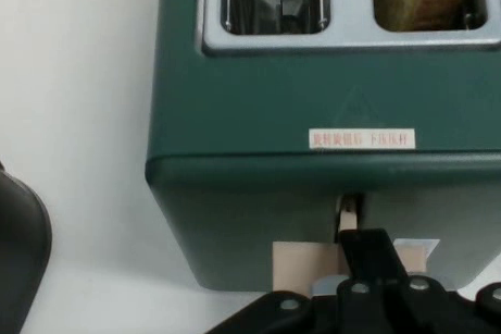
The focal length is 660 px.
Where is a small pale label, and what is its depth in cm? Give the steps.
Pixel: (363, 138)
Endpoints: (309, 139), (414, 139)
Size in the image = 414 - 309 = 105 px
Real size ≈ 3.0 cm
Depth = focal length * real size / size in the image = 660 * 3.0 / 105 = 18.9 cm
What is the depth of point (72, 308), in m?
0.335
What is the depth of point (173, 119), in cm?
19.4
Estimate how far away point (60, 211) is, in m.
0.355
